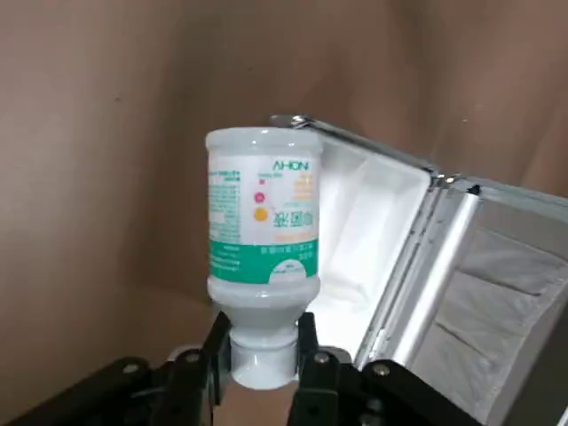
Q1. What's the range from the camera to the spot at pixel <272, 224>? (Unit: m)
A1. 0.119 metres

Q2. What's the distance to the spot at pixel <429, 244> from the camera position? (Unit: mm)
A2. 339 millimetres

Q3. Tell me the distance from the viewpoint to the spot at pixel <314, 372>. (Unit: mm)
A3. 101 millimetres

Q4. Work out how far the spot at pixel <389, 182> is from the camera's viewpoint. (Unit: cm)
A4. 36.0 centimetres

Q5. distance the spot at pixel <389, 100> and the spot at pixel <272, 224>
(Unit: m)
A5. 0.356 metres

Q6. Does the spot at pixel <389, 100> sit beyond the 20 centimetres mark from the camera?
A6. yes

